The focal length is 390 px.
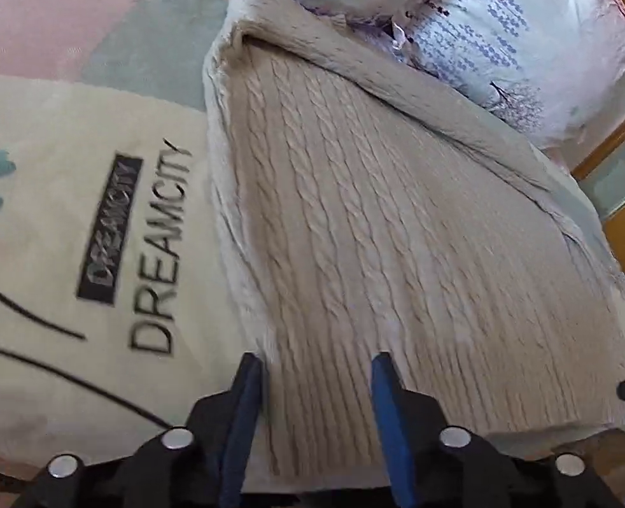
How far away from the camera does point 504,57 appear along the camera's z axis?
480 mm

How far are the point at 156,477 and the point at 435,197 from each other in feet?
0.822

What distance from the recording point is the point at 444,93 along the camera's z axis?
48.5cm

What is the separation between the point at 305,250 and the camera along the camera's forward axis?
16.9cm

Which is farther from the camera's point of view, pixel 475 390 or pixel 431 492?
pixel 475 390

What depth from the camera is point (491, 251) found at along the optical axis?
27.2 cm

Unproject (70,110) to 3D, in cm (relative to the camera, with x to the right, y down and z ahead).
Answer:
(-11.6, -7.0, 15.3)

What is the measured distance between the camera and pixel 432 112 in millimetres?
354

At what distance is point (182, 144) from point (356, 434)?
15.0 cm

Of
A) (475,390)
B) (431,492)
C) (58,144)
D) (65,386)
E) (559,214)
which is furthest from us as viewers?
(559,214)

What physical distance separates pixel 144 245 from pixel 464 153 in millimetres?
341

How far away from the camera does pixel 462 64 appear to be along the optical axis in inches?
19.66

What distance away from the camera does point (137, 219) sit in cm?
14.2

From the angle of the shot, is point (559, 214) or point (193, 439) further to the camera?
point (559, 214)

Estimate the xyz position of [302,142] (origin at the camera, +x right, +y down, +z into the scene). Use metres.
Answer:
(-0.006, -0.063, 0.215)

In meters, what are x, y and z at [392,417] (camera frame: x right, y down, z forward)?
(0.020, 0.040, 0.090)

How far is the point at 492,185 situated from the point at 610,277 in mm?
321

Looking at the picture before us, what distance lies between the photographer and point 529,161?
0.502 m

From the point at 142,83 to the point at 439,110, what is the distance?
296 mm

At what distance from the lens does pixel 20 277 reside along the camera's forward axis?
103 mm

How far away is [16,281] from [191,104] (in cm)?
13.7

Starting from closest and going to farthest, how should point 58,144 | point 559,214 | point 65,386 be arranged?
1. point 65,386
2. point 58,144
3. point 559,214

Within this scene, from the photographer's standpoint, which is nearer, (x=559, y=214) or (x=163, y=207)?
(x=163, y=207)
